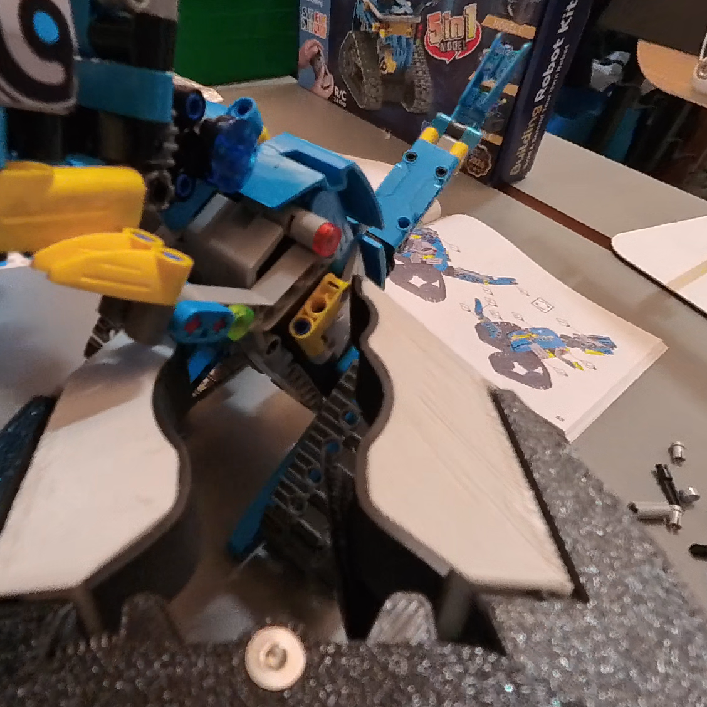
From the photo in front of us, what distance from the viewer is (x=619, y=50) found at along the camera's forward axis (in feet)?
6.96

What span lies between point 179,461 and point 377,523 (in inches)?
1.22

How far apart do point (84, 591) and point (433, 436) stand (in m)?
0.06

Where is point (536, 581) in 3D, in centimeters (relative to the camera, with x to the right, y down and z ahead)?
(2.1, 2.8, 6.8)

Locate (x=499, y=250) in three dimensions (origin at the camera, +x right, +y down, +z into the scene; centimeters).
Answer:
(10.2, -7.7, 39.1)

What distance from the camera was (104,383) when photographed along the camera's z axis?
89mm

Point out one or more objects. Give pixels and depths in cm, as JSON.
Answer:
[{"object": "open instruction booklet", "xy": [519, 319], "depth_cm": 34.7}, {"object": "track", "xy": [324, 469], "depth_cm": 18.4}, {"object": "model", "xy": [265, 177], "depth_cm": 12.0}, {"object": "green bin", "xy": [239, 20], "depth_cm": 56.6}]

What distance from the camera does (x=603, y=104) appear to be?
1959mm

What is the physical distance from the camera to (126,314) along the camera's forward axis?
90 millimetres

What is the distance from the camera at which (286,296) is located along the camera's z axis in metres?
0.12

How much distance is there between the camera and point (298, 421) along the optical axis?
0.26m

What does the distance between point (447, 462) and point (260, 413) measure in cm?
18.7

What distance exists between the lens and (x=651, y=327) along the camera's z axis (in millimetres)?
370

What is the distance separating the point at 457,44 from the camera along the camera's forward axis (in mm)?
449
